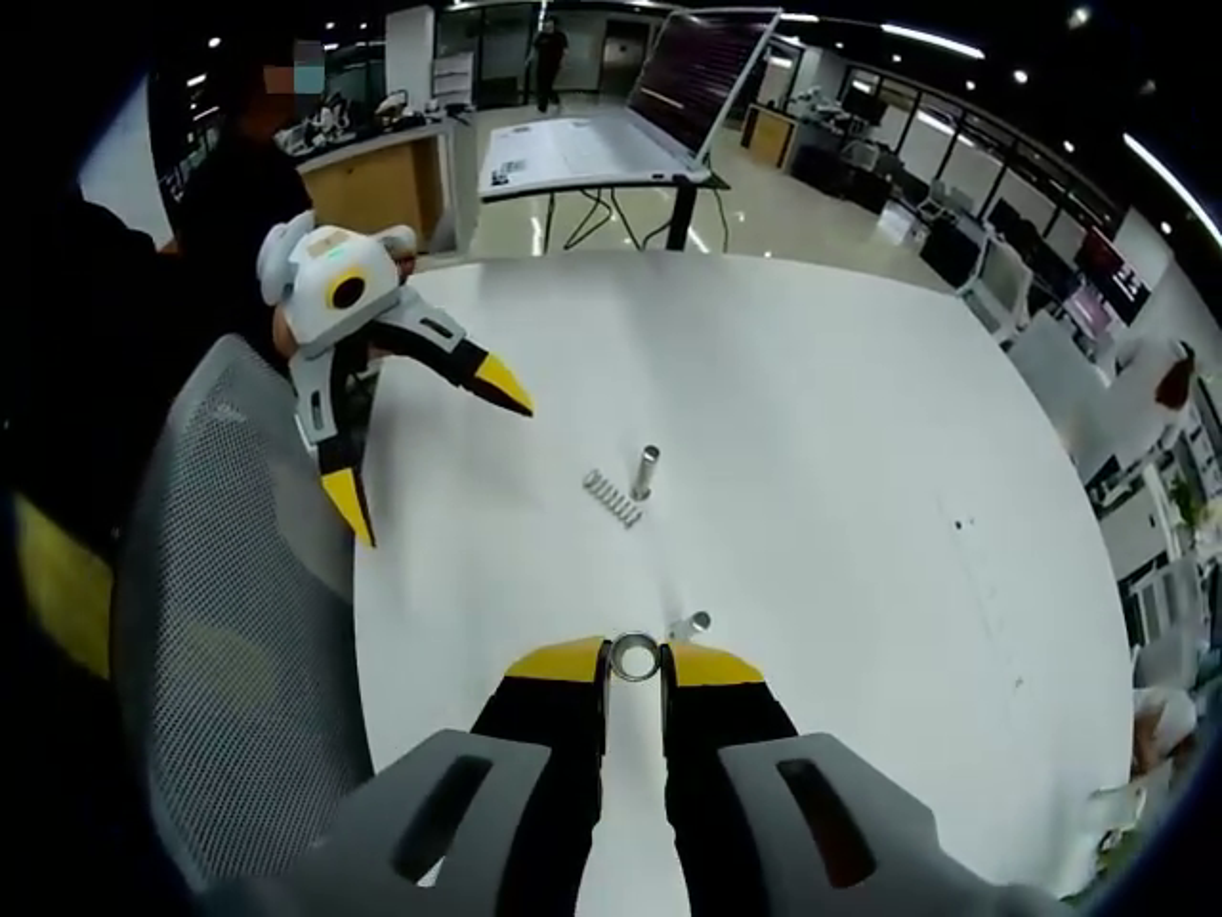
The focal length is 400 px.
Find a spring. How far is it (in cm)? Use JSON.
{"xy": [604, 491], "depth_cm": 31.2}
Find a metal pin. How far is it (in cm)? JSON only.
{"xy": [652, 453], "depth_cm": 27.1}
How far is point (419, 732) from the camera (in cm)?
20.1
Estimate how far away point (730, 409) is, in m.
0.378
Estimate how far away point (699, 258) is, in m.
0.536
